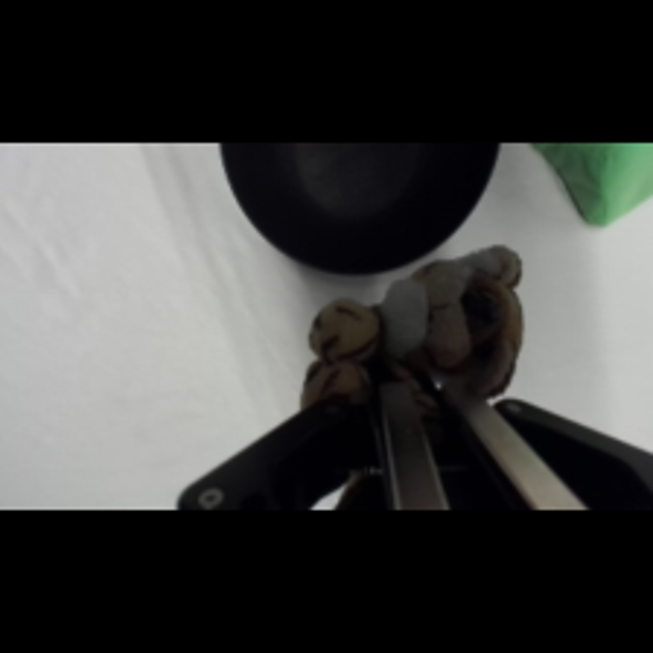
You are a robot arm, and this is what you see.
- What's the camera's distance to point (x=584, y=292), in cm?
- 29.5 cm
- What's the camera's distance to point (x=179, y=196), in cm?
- 29.3 cm
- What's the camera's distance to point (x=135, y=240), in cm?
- 30.4 cm
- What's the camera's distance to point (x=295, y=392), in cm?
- 32.9 cm
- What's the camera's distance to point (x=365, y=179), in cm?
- 28.0 cm
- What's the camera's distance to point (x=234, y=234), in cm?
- 29.8 cm
